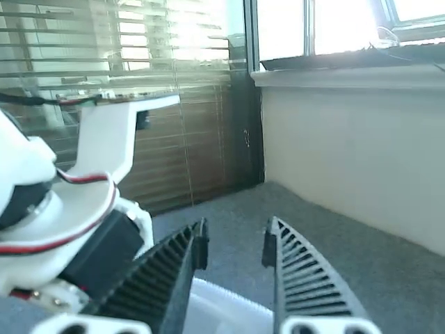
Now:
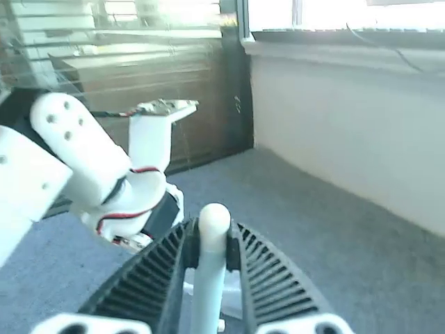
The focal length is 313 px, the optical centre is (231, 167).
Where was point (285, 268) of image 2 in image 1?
on the gripper
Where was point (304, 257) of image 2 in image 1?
hidden
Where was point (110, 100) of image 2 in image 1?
hidden
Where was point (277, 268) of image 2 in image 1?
on the gripper
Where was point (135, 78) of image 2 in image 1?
hidden
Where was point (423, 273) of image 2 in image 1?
out of view
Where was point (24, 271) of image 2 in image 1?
out of view
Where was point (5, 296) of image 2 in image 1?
out of view
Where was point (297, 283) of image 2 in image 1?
on the gripper
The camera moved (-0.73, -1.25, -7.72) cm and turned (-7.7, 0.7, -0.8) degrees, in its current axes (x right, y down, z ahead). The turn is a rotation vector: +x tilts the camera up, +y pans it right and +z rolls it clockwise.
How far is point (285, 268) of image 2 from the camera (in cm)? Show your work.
Same point in image 1: it moves with the camera, so can't triangulate
Depth ≈ 9.8 cm
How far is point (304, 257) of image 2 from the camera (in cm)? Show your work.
Same point in image 1: hidden, so can't triangulate
Depth ≈ 48.1 cm
